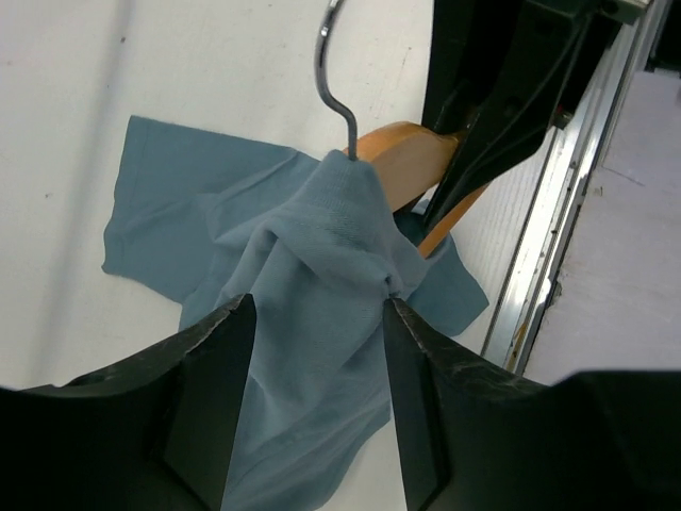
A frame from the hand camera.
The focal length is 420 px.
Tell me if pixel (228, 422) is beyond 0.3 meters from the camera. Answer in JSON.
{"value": false}
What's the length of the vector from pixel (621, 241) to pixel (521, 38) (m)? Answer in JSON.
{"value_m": 0.299}
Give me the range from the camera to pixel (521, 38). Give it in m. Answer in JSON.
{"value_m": 0.160}
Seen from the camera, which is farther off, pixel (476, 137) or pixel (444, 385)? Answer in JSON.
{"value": "pixel (476, 137)"}
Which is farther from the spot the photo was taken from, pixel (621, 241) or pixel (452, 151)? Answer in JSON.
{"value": "pixel (621, 241)"}
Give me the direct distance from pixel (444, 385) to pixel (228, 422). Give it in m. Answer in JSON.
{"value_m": 0.069}
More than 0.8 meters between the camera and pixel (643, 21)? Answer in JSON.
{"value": false}
